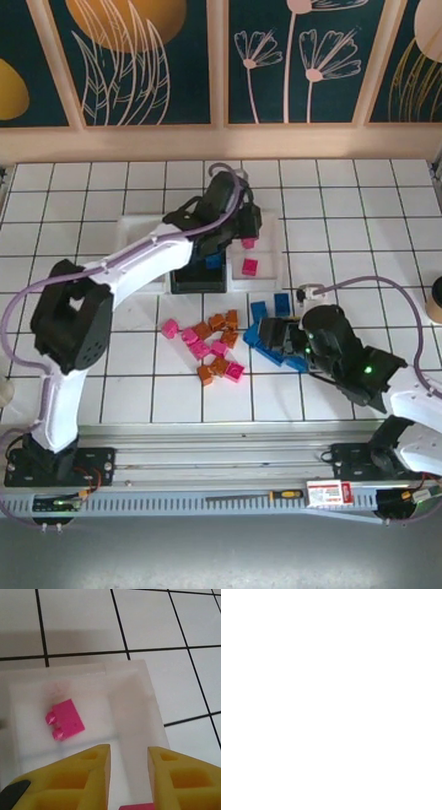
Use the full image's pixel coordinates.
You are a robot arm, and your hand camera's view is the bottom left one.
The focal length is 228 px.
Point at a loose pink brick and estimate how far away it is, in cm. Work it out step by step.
Location: (64, 719)
Edge pixels: (56, 704), (71, 737)
Size in pixels = sqrt((71 - 56)^2 + (737 - 704)^2) = 36 px
True size: about 3.2 cm
Distance = focal length * true size / size in pixels = 228 * 3.2 / 36 = 20.3 cm
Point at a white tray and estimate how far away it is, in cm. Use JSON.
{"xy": [136, 672], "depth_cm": 19.5}
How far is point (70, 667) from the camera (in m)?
0.171
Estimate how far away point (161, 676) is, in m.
0.299
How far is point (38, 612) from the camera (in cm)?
26.3
